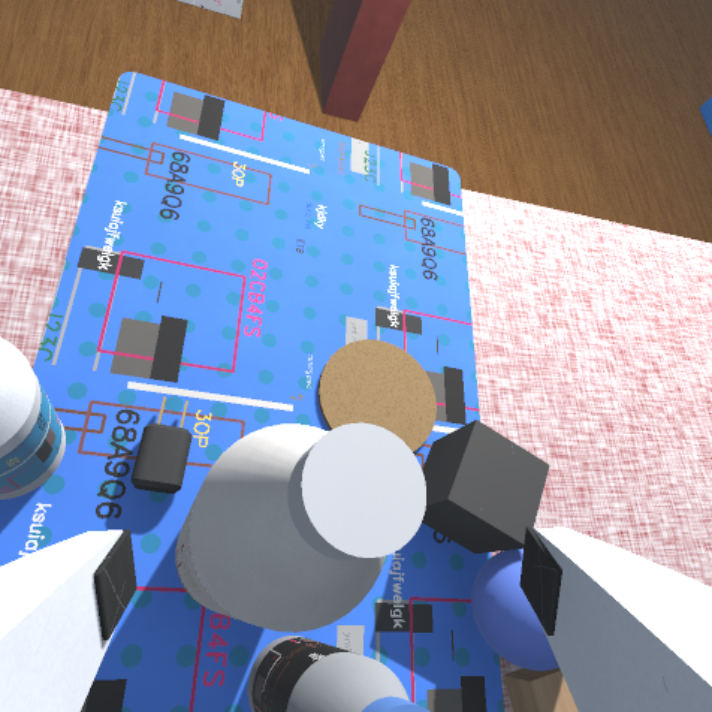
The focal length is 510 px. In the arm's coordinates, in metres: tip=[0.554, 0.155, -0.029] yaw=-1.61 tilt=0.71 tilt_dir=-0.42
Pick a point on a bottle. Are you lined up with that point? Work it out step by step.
Bottle: pixel (331, 509)
Spot straight below the gripper: (289, 564)
Offset right in the image ≈ 0.002 m
Offset up in the image ≈ 0.010 m
Image right, in the arm's axes = (cos(yaw), sin(yaw)) = (cos(-1.61), sin(-1.61)) = (-0.039, -0.999)
Image up, in the arm's axes = (-sin(yaw), cos(yaw)) = (0.999, -0.039)
Move = offset right · image right + offset up · image up = 0.002 · (-0.039, -0.999) + 0.010 · (0.999, -0.039) = (0.010, -0.002) m
Goal = tip + move = (0.554, 0.155) + (0.010, -0.002) = (0.564, 0.153) m
Length of the move = √(0.010² + (-0.002)²) = 0.010 m
Lined up (within 0.02 m)? 0.010 < 0.02, so yes
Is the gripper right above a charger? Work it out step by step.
Charger: pixel (162, 456)
Spot straight below the gripper: (289, 564)
Offset right in the image ≈ -0.036 m
Offset up in the image ≈ 0.062 m
Image right, in the arm's axes = (cos(yaw), sin(yaw)) = (cos(-1.61), sin(-1.61)) = (-0.039, -0.999)
Image up, in the arm's axes = (-sin(yaw), cos(yaw)) = (0.999, -0.039)
Move = offset right · image right + offset up · image up = -0.036 · (-0.039, -0.999) + 0.062 · (0.999, -0.039) = (0.063, 0.034) m
Goal = tip + move = (0.554, 0.155) + (0.063, 0.034) = (0.617, 0.189) m
Length of the move = √(0.063² + 0.034²) = 0.072 m
Lined up (within 0.02 m)? 0.072 ≥ 0.02, so no
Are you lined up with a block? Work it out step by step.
Block: pixel (482, 489)
Spot straight below the gripper: (289, 564)
Offset right in the image ≈ 0.142 m
Offset up in the image ≈ 0.047 m
Image right, in the arm's axes = (cos(yaw), sin(yaw)) = (cos(-1.61), sin(-1.61)) = (-0.039, -0.999)
Image up, in the arm's axes = (-sin(yaw), cos(yaw)) = (0.999, -0.039)
Move = offset right · image right + offset up · image up = 0.142 · (-0.039, -0.999) + 0.047 · (0.999, -0.039) = (0.041, -0.144) m
Goal = tip + move = (0.554, 0.155) + (0.041, -0.144) = (0.595, 0.011) m
Length of the move = √(0.041² + (-0.144)²) = 0.150 m
Lined up (within 0.02 m)? 0.150 ≥ 0.02, so no
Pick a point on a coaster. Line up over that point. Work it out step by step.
Coaster: pixel (379, 391)
Spot straight below the gripper: (289, 564)
Offset right in the image ≈ 0.102 m
Offset up in the image ≈ 0.122 m
Image right, in the arm's axes = (cos(yaw), sin(yaw)) = (cos(-1.61), sin(-1.61)) = (-0.039, -0.999)
Image up, in the arm's axes = (-sin(yaw), cos(yaw)) = (0.999, -0.039)
Move = offset right · image right + offset up · image up = 0.102 · (-0.039, -0.999) + 0.122 · (0.999, -0.039) = (0.118, -0.107) m
Goal = tip + move = (0.554, 0.155) + (0.118, -0.107) = (0.672, 0.048) m
Length of the move = √(0.118² + (-0.107)²) = 0.159 m
Lined up already (within 0.02 m)? 0.159 ≥ 0.02, so no
